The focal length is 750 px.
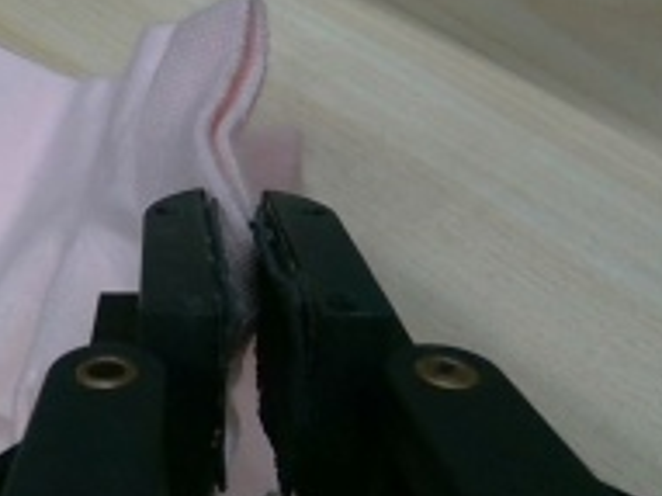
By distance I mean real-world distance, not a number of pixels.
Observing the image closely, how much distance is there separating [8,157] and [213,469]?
122mm

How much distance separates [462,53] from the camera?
0.620 ft

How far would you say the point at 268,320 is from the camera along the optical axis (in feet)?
0.303

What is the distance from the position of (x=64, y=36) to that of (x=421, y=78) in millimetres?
94

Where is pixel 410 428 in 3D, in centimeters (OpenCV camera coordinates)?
(0.7, 1.6, 7.0)

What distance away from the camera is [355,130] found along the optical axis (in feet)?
0.595

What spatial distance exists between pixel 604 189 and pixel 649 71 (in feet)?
0.105

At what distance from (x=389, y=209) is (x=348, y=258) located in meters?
0.087

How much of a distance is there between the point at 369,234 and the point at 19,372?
0.082 metres

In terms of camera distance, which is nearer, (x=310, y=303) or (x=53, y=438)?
(x=53, y=438)

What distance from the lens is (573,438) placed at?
0.158 metres

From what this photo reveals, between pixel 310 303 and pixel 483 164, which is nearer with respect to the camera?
pixel 310 303

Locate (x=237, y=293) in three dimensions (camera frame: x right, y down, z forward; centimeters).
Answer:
(-1.2, 0.6, 9.7)

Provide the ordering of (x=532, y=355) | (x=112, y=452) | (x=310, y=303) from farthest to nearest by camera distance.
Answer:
(x=532, y=355), (x=310, y=303), (x=112, y=452)

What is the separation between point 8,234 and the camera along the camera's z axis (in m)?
0.165

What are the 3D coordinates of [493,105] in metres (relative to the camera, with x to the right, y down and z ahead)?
(0.036, -0.033, 0.184)

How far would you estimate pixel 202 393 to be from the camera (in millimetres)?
76

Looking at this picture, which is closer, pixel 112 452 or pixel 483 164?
pixel 112 452

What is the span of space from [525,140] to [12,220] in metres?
0.119

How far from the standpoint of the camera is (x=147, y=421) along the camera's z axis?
0.207 feet

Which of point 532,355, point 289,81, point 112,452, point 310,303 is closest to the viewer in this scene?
point 112,452

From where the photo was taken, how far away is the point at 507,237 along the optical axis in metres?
0.172

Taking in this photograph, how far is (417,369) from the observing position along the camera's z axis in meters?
0.076
